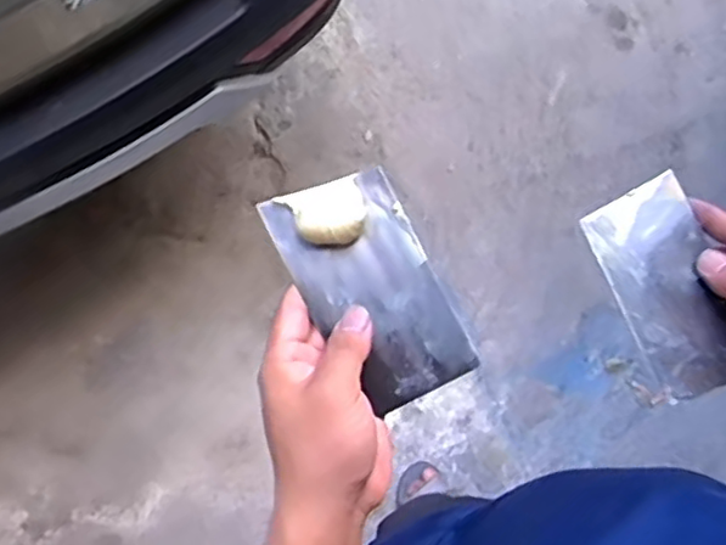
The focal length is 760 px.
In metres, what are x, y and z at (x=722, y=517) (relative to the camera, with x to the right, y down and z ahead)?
(0.180, 0.122, 0.378)

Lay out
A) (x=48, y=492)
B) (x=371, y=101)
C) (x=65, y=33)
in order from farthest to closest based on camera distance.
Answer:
(x=371, y=101) > (x=48, y=492) > (x=65, y=33)

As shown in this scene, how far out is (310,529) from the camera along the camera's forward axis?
0.374 m

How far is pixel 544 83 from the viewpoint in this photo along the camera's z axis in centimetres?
171.6

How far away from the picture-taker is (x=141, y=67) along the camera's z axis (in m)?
0.900

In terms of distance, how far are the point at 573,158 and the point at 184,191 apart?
0.815m

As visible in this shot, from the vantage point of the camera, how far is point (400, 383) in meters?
0.431

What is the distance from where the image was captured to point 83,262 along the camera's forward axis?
1526 millimetres

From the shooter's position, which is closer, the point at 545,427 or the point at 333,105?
the point at 545,427

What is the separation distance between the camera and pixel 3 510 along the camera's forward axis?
4.696ft

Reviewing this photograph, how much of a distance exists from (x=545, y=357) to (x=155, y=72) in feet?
3.161

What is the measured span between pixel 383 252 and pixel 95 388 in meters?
1.221

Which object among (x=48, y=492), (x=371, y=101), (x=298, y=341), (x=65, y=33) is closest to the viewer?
(x=298, y=341)

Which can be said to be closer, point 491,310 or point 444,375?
point 444,375

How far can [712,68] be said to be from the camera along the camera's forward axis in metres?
1.719

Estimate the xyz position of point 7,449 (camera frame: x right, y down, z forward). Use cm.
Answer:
(-68.0, 33.9, 145.9)

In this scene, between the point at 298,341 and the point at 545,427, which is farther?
the point at 545,427

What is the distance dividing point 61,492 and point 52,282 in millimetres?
402

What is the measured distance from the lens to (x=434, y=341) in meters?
0.431

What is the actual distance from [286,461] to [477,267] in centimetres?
120.7

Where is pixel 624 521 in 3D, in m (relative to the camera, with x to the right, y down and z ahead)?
(0.132, 0.126, 0.384)

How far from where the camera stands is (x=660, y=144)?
166.4cm

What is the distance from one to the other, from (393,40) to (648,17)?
60.3 centimetres
